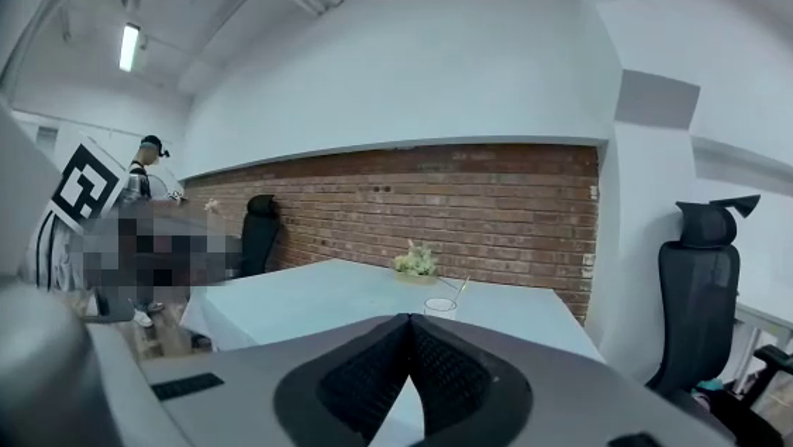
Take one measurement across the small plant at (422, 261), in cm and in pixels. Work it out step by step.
Actual size ≈ 15.9 cm
Edge pixels: (402, 255), (435, 266)
Apparent size = √((435 − 402)² + (266 − 255)²) = 35 px
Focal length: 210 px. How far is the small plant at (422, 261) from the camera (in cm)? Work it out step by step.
Depth = focal length × actual size / apparent size = 210 × 15.9 / 35 = 95.4 cm
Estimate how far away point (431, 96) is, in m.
0.96
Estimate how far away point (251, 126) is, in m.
1.55
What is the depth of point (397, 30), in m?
1.06
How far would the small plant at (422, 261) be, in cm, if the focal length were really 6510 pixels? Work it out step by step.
Depth = focal length × actual size / apparent size = 6510 × 15.9 / 35 = 2957.4 cm
